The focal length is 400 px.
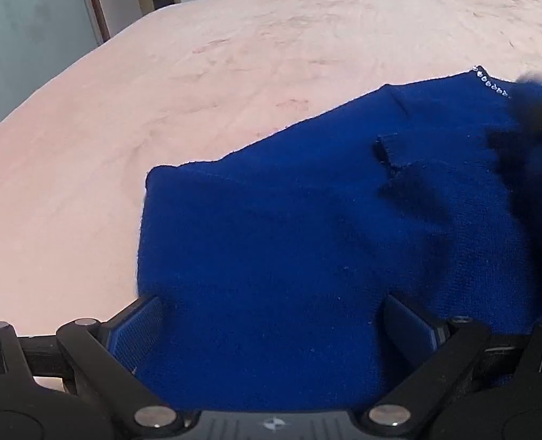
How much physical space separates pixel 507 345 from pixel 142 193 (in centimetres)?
19.6

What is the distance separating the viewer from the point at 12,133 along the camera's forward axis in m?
0.330

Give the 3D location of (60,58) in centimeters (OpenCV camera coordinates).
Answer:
(-67.1, -50.2, 104.5)

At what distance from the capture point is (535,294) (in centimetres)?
12.3

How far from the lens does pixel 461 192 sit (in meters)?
0.155

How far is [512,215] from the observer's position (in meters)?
0.144

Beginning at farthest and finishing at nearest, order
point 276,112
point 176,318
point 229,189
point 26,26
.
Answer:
point 26,26, point 276,112, point 229,189, point 176,318

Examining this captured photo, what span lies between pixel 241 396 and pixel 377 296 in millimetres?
60

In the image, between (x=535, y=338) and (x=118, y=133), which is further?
(x=118, y=133)

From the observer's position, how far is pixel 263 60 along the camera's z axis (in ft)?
1.147

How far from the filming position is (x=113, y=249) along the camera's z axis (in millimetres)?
189

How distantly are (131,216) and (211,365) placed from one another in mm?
108

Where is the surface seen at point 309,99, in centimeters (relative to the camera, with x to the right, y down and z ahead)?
(2.8, -8.8, 27.9)

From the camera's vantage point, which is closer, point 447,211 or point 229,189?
point 447,211

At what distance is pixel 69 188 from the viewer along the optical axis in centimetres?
23.8

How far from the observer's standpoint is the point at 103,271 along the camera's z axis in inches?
7.02

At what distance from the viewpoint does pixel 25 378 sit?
0.215 feet

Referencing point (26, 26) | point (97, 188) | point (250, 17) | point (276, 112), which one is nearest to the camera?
point (97, 188)

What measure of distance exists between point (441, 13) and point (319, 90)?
29.0 centimetres

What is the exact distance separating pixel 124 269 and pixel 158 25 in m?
0.480

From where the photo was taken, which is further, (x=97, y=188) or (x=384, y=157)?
(x=97, y=188)

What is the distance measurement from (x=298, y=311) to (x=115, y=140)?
8.09 inches

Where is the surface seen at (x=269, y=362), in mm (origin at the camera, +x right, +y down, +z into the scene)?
(-1, 48, 127)
